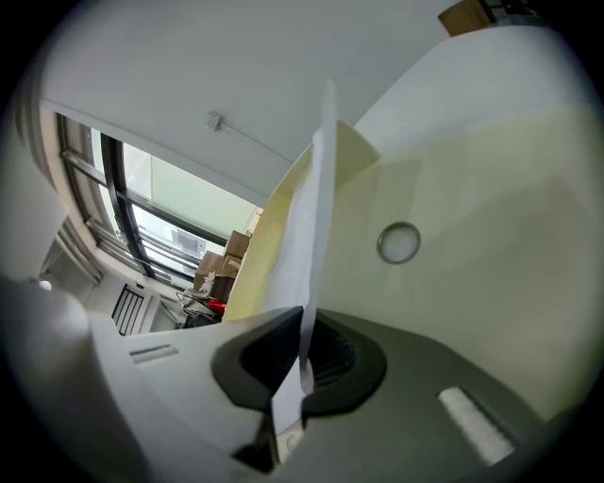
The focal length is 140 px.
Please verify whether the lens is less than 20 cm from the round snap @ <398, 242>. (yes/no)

yes

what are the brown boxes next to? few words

The dark-framed window

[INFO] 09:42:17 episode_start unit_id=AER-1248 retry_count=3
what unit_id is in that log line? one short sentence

The unit_id is AER-1248.

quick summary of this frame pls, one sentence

A tilted fisheye view of a room, with black gripper fingers around a thin white sheet-like piece in front of a pale yellow surface, and a window and brown boxes off to the left.

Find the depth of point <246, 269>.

about 23.5 cm

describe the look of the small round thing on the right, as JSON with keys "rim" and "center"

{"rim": "dark grey ring", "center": "pale grey"}

